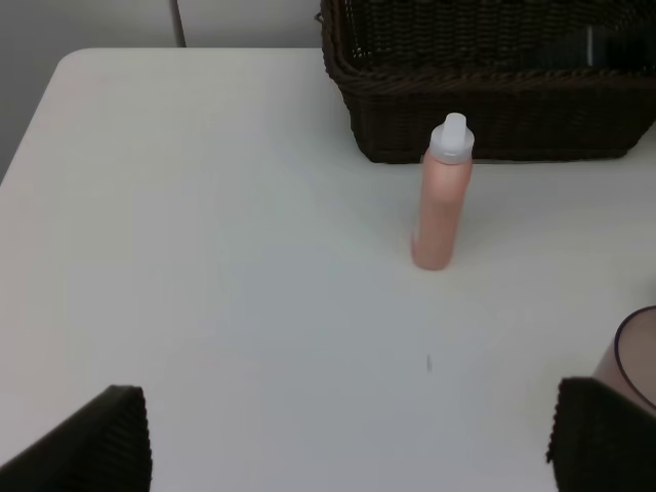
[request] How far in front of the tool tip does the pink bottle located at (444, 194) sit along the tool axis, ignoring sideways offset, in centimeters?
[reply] 28.6 centimeters
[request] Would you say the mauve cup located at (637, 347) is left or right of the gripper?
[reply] Right
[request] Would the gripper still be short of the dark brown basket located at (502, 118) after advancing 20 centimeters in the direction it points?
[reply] Yes
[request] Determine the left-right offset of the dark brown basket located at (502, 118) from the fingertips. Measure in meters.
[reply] 0.133 meters to the right
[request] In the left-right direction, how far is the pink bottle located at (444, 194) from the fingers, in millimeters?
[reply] 71 millimeters to the right
